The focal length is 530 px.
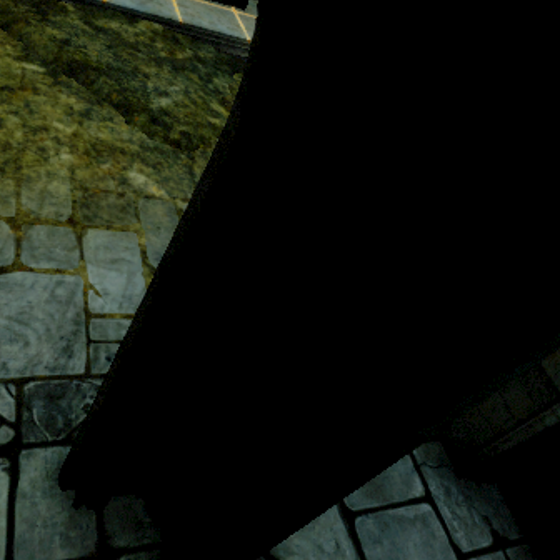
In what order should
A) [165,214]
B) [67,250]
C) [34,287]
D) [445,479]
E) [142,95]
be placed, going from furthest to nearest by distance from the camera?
[142,95] → [165,214] → [445,479] → [67,250] → [34,287]

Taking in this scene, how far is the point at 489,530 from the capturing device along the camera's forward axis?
4.60m

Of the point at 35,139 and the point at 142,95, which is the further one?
the point at 142,95

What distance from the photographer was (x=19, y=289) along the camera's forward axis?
3.88m

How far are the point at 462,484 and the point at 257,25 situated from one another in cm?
441

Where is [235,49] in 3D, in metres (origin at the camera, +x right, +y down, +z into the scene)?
(-0.70, -3.57, 7.70)

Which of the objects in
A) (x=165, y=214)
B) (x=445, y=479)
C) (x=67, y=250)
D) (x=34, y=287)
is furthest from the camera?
(x=165, y=214)

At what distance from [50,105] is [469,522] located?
5347 millimetres

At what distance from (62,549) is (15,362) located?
3.84 ft

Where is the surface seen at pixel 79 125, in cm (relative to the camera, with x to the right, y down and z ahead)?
(-213, -163, 526)

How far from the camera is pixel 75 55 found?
580cm

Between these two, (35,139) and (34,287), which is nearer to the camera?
(34,287)

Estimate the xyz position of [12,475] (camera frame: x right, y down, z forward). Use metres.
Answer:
(-1.58, 1.11, 3.20)

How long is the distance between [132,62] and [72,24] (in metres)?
0.94

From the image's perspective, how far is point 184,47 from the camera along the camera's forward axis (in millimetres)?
7080

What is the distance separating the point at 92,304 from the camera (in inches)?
161

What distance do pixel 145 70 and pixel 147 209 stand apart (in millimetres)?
2328

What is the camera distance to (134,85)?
19.5ft

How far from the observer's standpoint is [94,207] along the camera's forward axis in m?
4.69

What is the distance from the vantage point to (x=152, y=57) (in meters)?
6.51

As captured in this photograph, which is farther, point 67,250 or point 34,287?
point 67,250

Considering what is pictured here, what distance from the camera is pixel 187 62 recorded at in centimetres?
692

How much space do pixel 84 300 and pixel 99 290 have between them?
0.16 m
